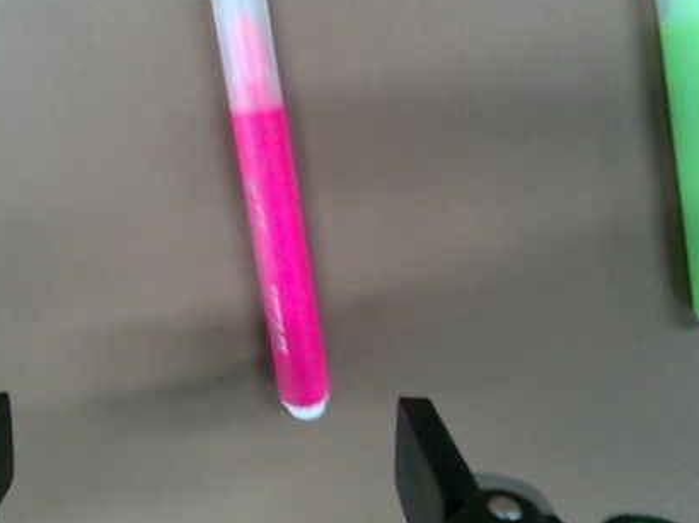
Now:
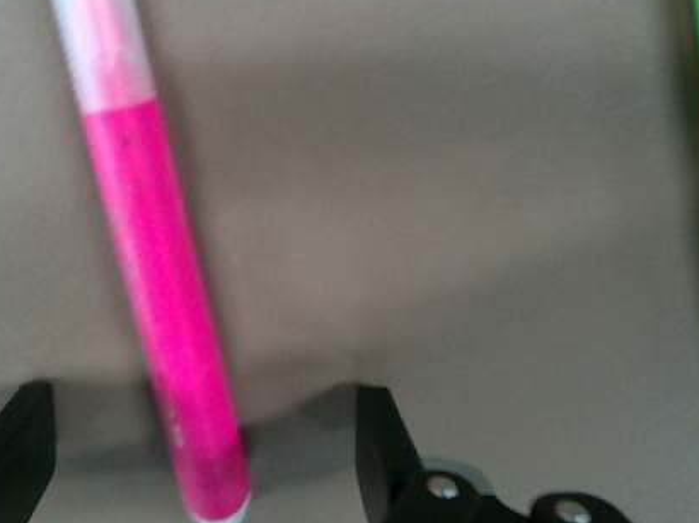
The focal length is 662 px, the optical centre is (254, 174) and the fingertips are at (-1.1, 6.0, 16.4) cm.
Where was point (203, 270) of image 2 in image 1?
[305, 229]
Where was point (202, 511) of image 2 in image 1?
[294, 401]
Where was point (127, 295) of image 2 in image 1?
[252, 243]
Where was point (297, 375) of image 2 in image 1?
[367, 310]
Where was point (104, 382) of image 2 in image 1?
[228, 311]
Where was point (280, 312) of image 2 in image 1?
[359, 262]
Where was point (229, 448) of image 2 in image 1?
[317, 358]
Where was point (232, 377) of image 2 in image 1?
[322, 309]
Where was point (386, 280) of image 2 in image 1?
[436, 244]
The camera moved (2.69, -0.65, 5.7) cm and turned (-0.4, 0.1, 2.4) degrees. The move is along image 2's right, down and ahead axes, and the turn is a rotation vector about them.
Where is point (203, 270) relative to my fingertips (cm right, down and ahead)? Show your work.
In image 1: (305, 229)
Lens distortion: small
Without the rotation = (305, 229) rotated by (0.4, -0.1, -2.4) degrees = (306, 222)
Disparity in x = 306 − 203 = 103 px
Pixels from centre = 306 − 254 = 52 px
Depth = (focal length × move right − pixels from centre × move ahead) / disparity = (662 × 2.69 − 52 × 5.7) / 103 = (1780.78 − 296.4) / 103 = 1484.38 / 103 = 14.4 cm
Right of the camera = (x − centre x) × depth / focal length = (203 − 254) × 14.4 / 662 = -1.1 cm
Down from the camera = (y − centre y) × depth / focal length = (270 − 174) × 14.4 / 662 = 2.1 cm
Offset = (right, down, depth) − fingertips = (-1.1, 2.1, 14.4) − (-1.1, 6.0, 16.4) = (0.0, -3.9, -2.0) cm
Would closing now pinch that exact spot? no
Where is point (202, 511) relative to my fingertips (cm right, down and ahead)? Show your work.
In image 1: (294, 401)
Lens distortion: small
Without the rotation = (294, 401) rotated by (0.4, -0.1, -2.4) degrees = (302, 394)
Disparity in y = 394 − 511 = -117 px
Pixels from centre = 394 − 174 = 220 px
Depth = (focal length × move down − pixels from centre × move ahead) / disparity = (662 × (-0.65) − 220 × 5.7) / (-117) = (-430.3 − 1254) / (-117) = -1684.3 / (-117) = 14.4 cm
Right of the camera = (x − centre x) × depth / focal length = (202 − 254) × 14.4 / 662 = -1.1 cm
Down from the camera = (y − centre y) × depth / focal length = (511 − 174) × 14.4 / 662 = 7.3 cm
Offset = (right, down, depth) − fingertips = (-1.1, 7.3, 14.4) − (-1.1, 6.0, 16.4) = (0.0, 1.3, -2.0) cm
Would closing now pinch that exact spot? maybe
